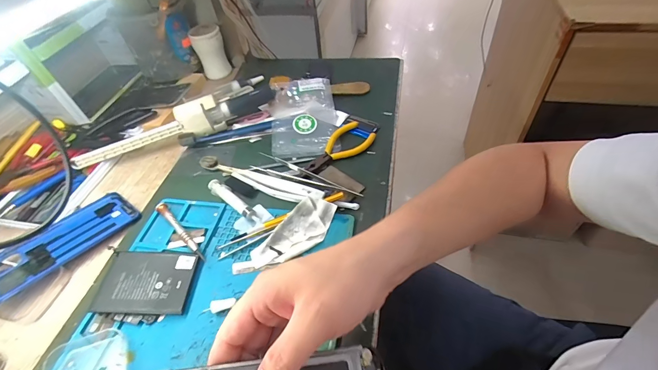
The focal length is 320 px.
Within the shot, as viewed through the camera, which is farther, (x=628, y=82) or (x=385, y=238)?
(x=628, y=82)

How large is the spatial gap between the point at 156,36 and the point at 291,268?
19.84 inches

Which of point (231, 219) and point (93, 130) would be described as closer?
point (231, 219)

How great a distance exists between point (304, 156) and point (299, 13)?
36.31 inches

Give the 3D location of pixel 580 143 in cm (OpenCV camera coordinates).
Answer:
(25.0, -4.1, 32.0)

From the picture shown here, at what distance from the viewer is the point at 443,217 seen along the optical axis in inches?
10.74

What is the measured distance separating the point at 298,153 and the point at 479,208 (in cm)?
24.9

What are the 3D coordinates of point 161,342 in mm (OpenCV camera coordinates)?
(-154, 145, 296)

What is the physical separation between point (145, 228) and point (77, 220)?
95mm

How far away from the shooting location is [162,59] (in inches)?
22.00

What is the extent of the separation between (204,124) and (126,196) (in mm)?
141

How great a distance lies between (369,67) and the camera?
21.52 inches

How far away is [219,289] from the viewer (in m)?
0.325

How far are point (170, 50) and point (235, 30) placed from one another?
11.8cm

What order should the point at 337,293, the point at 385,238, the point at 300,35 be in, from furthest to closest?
the point at 300,35, the point at 385,238, the point at 337,293

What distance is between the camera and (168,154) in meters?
0.479

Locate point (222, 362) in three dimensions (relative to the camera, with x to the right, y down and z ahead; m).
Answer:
(-0.068, 0.112, 0.204)

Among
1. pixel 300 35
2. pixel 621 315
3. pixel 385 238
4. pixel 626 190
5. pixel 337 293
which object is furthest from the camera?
pixel 300 35

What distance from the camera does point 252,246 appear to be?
0.354m

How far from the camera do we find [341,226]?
0.356 metres

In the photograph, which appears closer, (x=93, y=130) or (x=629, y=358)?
(x=629, y=358)

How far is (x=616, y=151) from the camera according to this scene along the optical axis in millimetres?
276

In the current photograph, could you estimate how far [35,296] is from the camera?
0.339 metres
